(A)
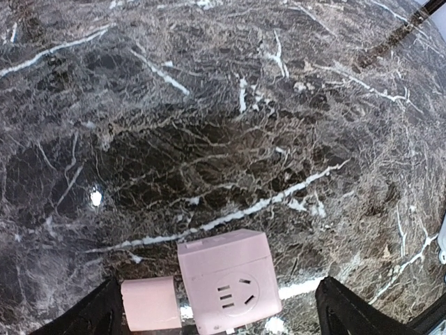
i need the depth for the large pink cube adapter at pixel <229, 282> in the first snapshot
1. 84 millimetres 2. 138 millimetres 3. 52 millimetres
2
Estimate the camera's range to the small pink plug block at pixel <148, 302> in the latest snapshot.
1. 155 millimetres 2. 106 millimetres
1
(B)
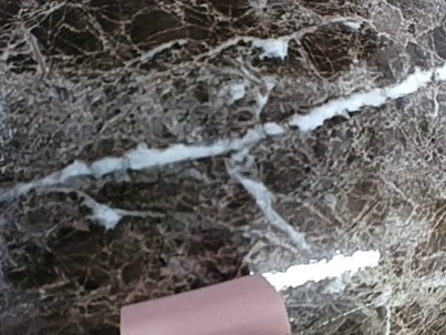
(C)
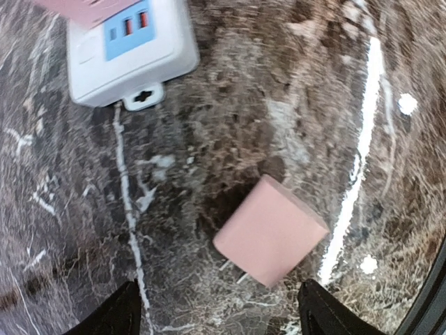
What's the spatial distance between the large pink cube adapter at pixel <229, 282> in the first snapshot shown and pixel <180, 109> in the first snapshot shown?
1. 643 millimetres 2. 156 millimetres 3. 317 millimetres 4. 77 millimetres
2
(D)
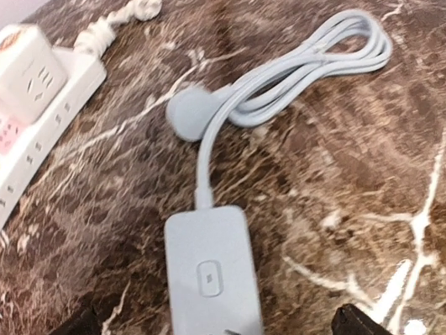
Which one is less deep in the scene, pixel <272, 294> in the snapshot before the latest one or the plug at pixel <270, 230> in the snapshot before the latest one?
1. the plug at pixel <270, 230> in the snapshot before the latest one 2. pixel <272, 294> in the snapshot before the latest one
1
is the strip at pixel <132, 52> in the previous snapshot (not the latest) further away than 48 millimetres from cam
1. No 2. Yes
2
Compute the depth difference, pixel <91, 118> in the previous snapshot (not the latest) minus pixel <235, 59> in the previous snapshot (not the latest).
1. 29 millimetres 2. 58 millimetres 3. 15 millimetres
1
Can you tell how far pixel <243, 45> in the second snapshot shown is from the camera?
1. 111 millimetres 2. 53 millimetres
1
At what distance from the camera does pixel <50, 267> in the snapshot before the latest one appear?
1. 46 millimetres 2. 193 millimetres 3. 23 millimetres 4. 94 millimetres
2
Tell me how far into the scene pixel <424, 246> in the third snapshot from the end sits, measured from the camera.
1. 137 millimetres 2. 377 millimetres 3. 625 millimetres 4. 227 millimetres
1
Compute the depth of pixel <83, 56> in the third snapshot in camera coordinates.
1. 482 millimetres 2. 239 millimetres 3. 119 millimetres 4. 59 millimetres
3
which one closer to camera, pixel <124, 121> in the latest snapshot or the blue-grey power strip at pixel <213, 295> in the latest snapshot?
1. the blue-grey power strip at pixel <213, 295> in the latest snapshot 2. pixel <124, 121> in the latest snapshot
1
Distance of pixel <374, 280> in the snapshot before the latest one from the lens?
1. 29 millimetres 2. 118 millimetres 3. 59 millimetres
2
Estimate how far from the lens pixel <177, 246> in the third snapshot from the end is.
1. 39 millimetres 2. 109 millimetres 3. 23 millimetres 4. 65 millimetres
2
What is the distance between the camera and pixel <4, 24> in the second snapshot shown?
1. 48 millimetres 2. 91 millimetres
2
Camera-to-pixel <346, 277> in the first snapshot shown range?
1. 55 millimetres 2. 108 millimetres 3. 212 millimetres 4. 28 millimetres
3
